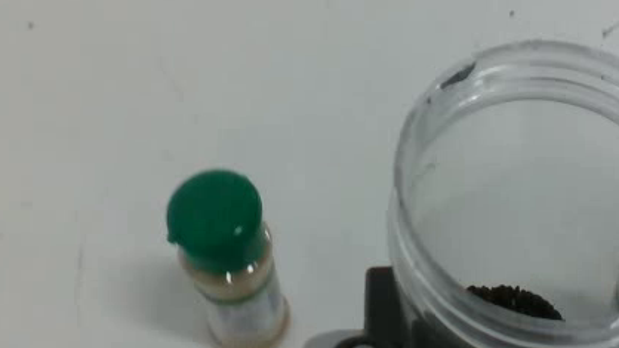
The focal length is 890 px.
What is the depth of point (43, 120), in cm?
49.9
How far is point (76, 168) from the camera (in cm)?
48.0
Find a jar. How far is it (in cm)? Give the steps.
Location: (218, 228)
Edges: (185, 272), (271, 249)
Size in the image = √((271 - 185)² + (272 - 249)²) = 89 px
True size ≈ 3.5 cm
Distance = focal length · true size / size in the image = 890 · 3.5 / 89 = 35.0 cm
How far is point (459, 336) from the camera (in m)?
0.162
